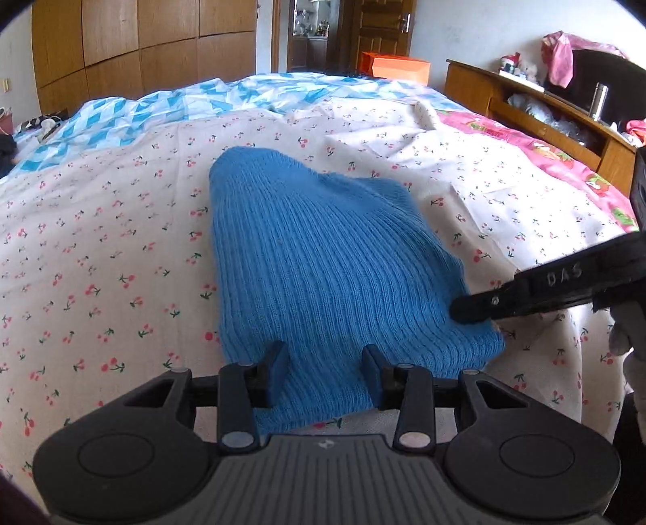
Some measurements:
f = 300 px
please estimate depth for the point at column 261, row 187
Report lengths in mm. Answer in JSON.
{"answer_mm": 236}
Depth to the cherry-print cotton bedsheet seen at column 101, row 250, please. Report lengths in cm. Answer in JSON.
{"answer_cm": 23.5}
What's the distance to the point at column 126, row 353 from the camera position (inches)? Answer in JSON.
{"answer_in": 6.5}
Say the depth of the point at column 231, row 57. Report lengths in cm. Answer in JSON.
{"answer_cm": 164.9}
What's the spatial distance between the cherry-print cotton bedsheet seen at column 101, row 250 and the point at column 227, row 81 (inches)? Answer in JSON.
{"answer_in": 85.0}
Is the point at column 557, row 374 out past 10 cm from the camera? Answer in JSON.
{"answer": true}
